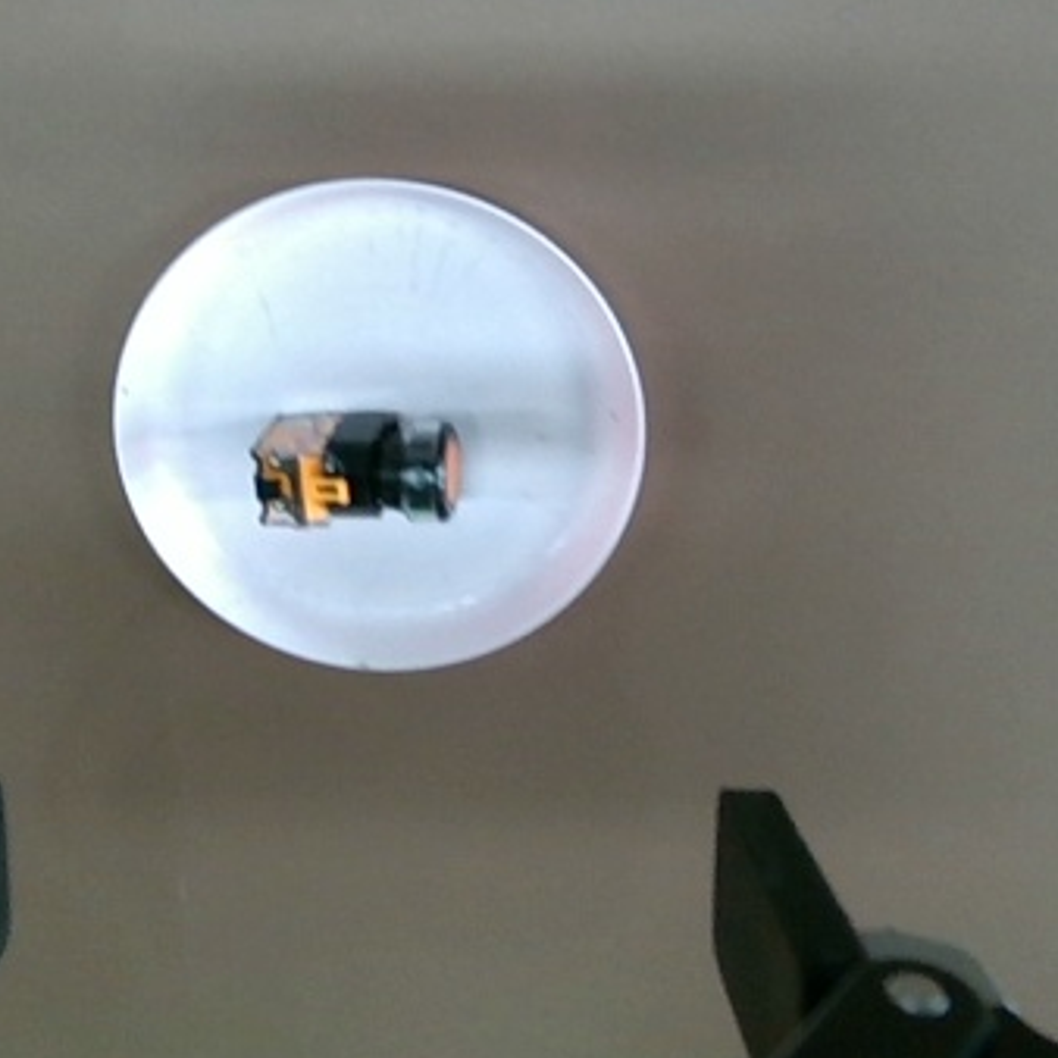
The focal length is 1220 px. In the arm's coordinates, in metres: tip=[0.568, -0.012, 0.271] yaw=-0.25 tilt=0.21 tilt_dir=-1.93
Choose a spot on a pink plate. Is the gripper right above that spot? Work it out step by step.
Pink plate: pixel (386, 264)
Spot straight below the gripper: (430, 299)
Error right in the picture: about -0.016 m
Error up in the picture: about 0.013 m
Picture right, in the arm's axes = (cos(yaw), sin(yaw)) = (cos(-0.25), sin(-0.25)) = (0.969, -0.247)
Picture up, in the arm's axes = (-sin(yaw), cos(yaw)) = (0.247, 0.969)
Move = error right * picture right + error up * picture up = -0.016 * (0.969, -0.247) + 0.013 * (0.247, 0.969) = (-0.012, 0.017) m
Target = tip + move = (0.568, -0.012) + (-0.012, 0.017) = (0.556, 0.005) m
Distance to move = sqrt((-0.012)^2 + 0.017^2) = 0.021 m
Lined up (within 0.02 m)? 0.021 >= 0.02, so no
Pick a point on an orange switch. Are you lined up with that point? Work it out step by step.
Orange switch: pixel (355, 471)
Spot straight below the gripper: (430, 299)
Error right in the picture: about -0.024 m
Error up in the picture: about -0.050 m
Picture right, in the arm's axes = (cos(yaw), sin(yaw)) = (cos(-0.25), sin(-0.25)) = (0.969, -0.247)
Picture up, in the arm's axes = (-sin(yaw), cos(yaw)) = (0.247, 0.969)
Move = error right * picture right + error up * picture up = -0.024 * (0.969, -0.247) + (-0.050) * (0.247, 0.969) = (-0.036, -0.043) m
Target = tip + move = (0.568, -0.012) + (-0.036, -0.043) = (0.532, -0.055) m
Distance to move = sqrt((-0.036)^2 + (-0.043)^2) = 0.056 m
Lined up (within 0.02 m)? 0.056 >= 0.02, so no
